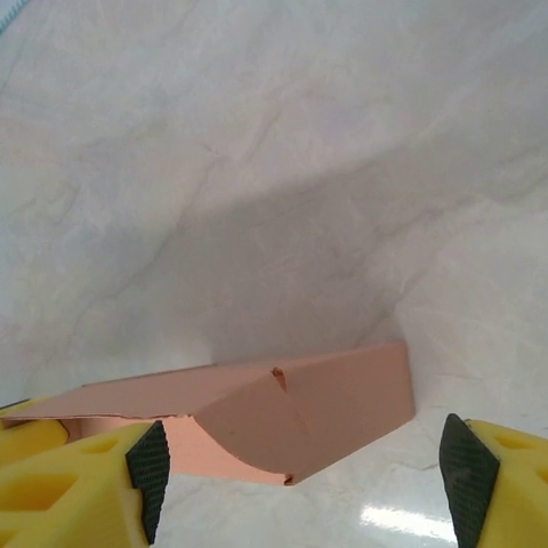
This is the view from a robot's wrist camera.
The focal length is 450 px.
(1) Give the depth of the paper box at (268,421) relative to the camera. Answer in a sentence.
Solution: That's 0.145 metres.
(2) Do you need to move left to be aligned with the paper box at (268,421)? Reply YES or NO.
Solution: YES
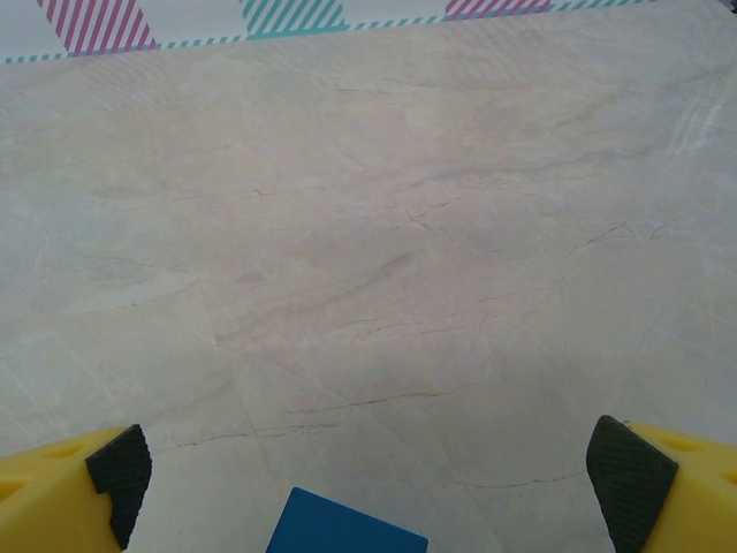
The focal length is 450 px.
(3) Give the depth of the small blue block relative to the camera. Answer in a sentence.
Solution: That's 0.117 metres.
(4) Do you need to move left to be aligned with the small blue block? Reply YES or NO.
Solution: YES
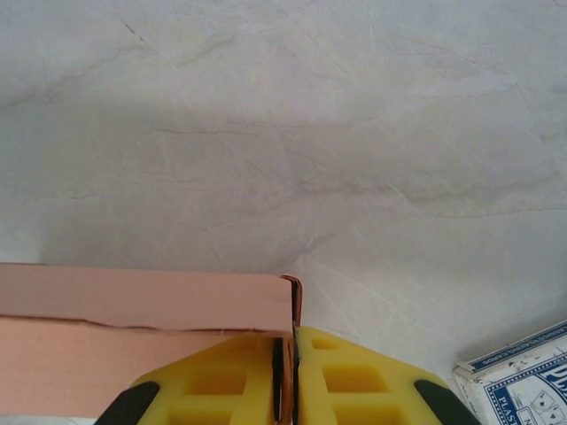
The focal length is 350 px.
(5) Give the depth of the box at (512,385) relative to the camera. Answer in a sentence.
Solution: That's 0.170 metres.
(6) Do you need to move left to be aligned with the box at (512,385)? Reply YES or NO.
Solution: NO
